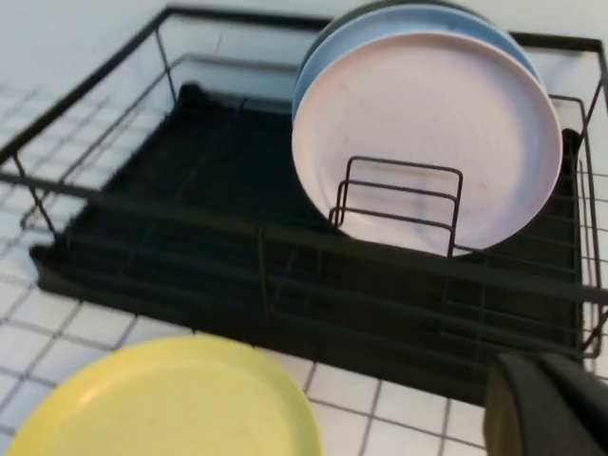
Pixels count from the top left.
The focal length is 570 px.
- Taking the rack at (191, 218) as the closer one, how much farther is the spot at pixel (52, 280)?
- 3.4 inches
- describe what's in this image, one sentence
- A black wire dish rack holds a pinkish-white plate in front of a blue one, with a yellow plate or shallow dish in the foreground on a white tiled surface.
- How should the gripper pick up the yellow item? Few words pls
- Pinch it by the rim
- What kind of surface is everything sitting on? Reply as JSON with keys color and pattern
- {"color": "white", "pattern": "grid of dark lines"}
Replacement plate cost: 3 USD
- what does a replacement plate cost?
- A replacement plate costs 3 USD.
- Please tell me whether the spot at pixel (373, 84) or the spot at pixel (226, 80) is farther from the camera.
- The spot at pixel (226, 80)
